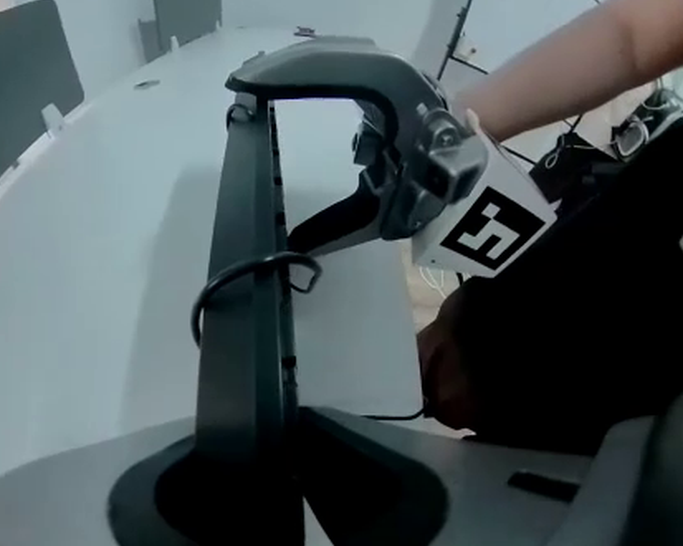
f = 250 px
Range to the point at (x=126, y=192)? Report lengths in centimeters.
21.2
need distance the point at (x=394, y=257) to the point at (x=230, y=351)
Report lengths in centimeters.
21.7
How far is the point at (x=166, y=191) away from the point at (x=320, y=62)? Report lengths in centimeters.
22.3
For this image, determine the depth of the point at (x=320, y=62). Report lengths in centimeters.
10.3
